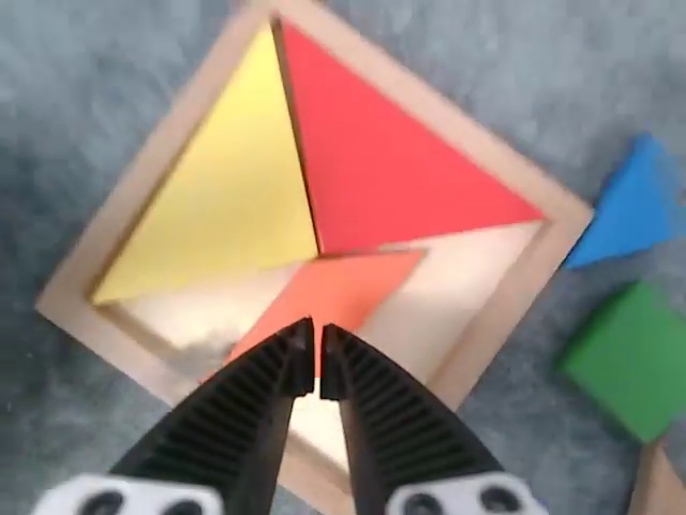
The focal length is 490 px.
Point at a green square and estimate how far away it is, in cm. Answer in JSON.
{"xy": [625, 356], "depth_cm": 14.6}
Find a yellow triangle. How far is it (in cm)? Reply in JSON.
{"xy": [229, 211], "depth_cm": 14.5}
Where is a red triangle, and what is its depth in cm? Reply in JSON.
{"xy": [387, 182], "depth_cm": 14.5}
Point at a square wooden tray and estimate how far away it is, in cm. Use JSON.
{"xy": [124, 342], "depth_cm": 14.8}
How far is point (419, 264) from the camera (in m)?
0.15
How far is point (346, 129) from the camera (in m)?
0.14
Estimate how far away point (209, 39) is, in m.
0.15
